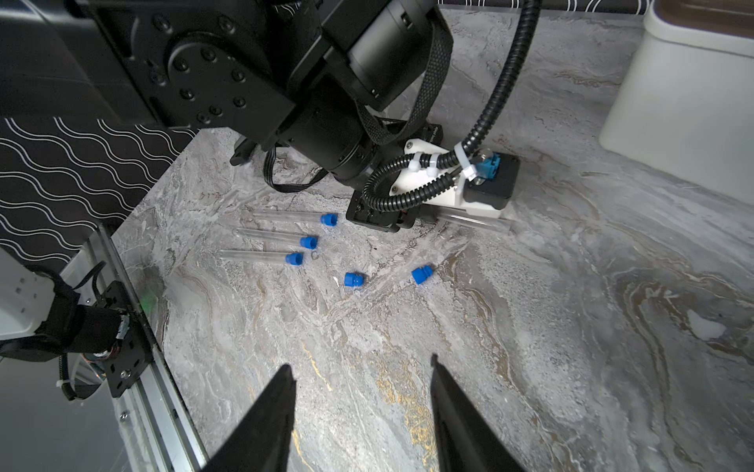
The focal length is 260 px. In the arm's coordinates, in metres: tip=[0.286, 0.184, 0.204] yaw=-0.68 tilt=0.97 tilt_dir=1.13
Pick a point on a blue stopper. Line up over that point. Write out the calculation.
Blue stopper: pixel (422, 272)
Where the gripper would land: (429, 379)
Offset right in the picture ≈ 0.003 m
Offset up in the picture ≈ 0.098 m
Picture right, in the arm's axes = (cos(yaw), sin(yaw)) = (cos(-0.68), sin(-0.68)) = (0.778, -0.629)
Picture up, in the arm's axes = (-sin(yaw), cos(yaw)) = (0.629, 0.778)
Move = offset right · picture right + offset up · picture up = 0.003 · (0.778, -0.629) + 0.098 · (0.629, 0.778) = (0.064, 0.074) m
Goal = tip + move = (0.286, 0.184) + (0.064, 0.074) = (0.350, 0.258) m
Length of the move = √(0.064² + 0.074²) = 0.098 m
Lined up to begin with (within 0.02 m)? 0.098 ≥ 0.02, so no
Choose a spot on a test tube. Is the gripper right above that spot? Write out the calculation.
Test tube: pixel (297, 240)
Where the gripper would land: (429, 379)
Offset right in the picture ≈ -0.173 m
Offset up in the picture ≈ 0.165 m
Picture right, in the arm's axes = (cos(yaw), sin(yaw)) = (cos(-0.68), sin(-0.68)) = (0.778, -0.629)
Picture up, in the arm's axes = (-sin(yaw), cos(yaw)) = (0.629, 0.778)
Move = offset right · picture right + offset up · picture up = -0.173 · (0.778, -0.629) + 0.165 · (0.629, 0.778) = (-0.031, 0.237) m
Goal = tip + move = (0.286, 0.184) + (-0.031, 0.237) = (0.255, 0.421) m
Length of the move = √((-0.031)² + 0.237²) = 0.239 m
Lined up (within 0.02 m)? 0.239 ≥ 0.02, so no
